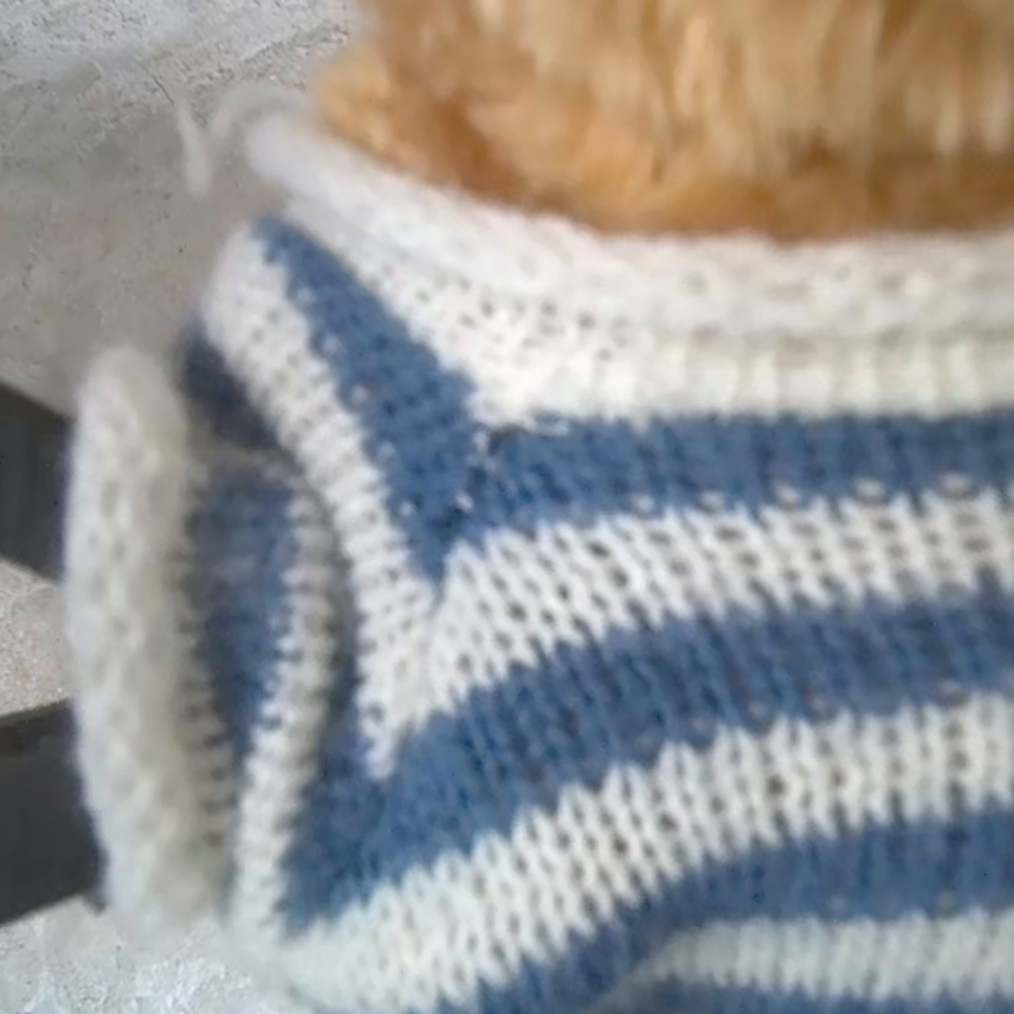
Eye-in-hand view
gripper aperture needed for the sleeve @ (200, 543)?
2 cm

I want to know how far the sleeve @ (200, 543) is from the camera.
7 cm

What's the camera's distance to the striped shirt @ (730, 598)?
6 cm

